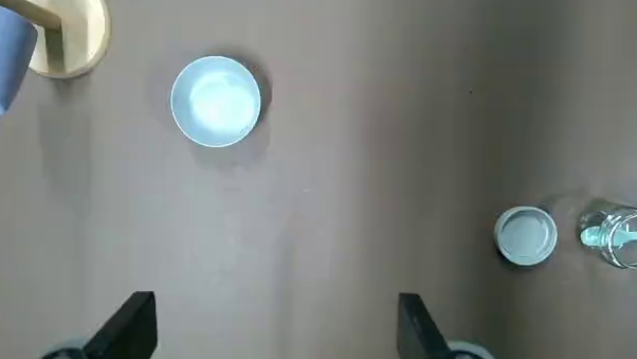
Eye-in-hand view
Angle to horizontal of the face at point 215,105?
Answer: Roughly 2 deg.
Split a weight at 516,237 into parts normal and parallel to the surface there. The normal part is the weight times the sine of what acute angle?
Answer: Roughly 88 deg.
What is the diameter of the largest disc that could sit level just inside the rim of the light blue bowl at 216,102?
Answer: Roughly 11.3 cm.
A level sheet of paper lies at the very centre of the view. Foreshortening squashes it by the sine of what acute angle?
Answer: Roughly 83 deg.
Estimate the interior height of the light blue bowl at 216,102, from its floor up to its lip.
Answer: Roughly 2.2 cm.
